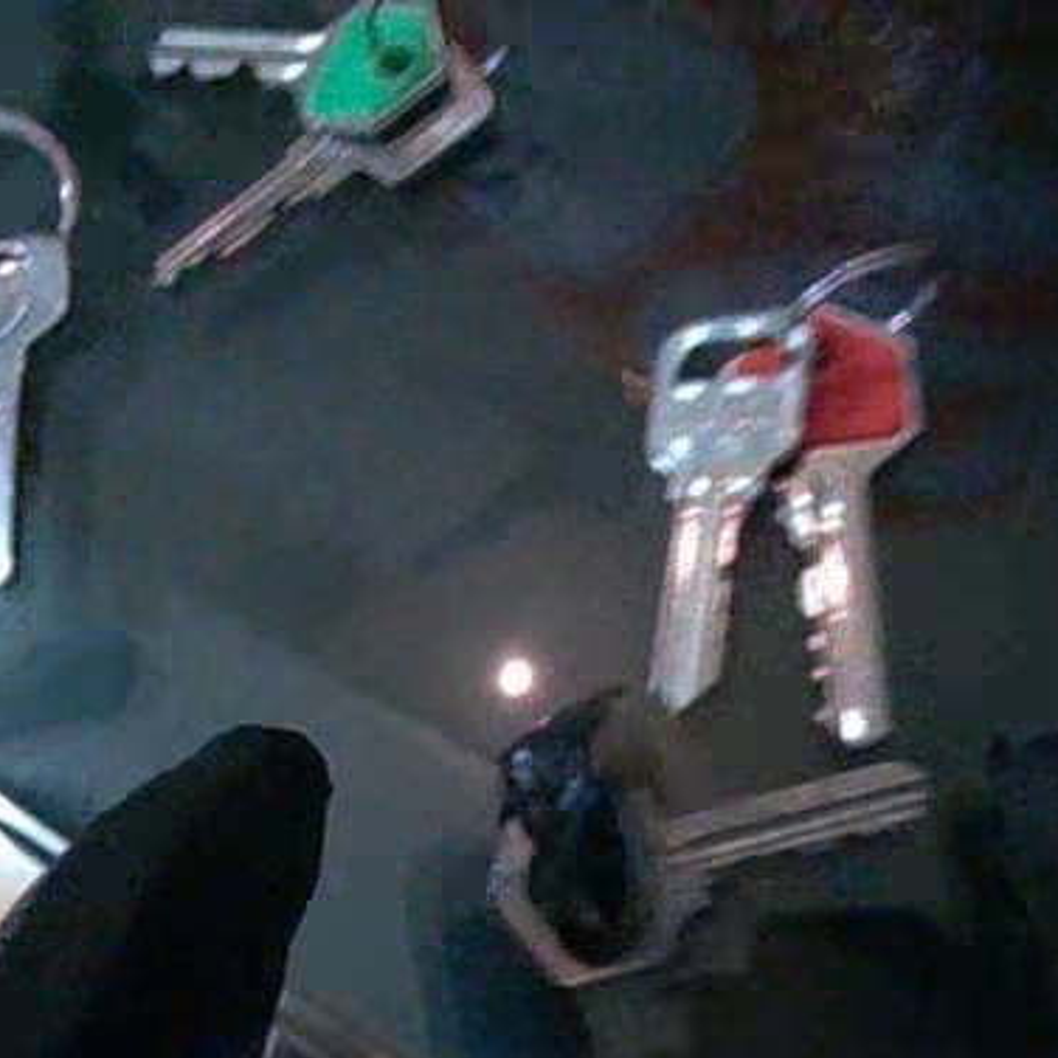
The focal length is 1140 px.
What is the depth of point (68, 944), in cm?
6.7
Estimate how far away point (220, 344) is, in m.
0.161
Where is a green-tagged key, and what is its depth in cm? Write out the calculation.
Pixel: (381, 63)
Edge pixels: (310, 68), (445, 68)
Span in the image = 445 - 310 = 135 px
True span ≈ 2.0 cm
Distance from the camera = focal length × true span / span in the image = 1140 × 2.0 / 135 = 16.9 cm
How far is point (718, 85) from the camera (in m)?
0.155
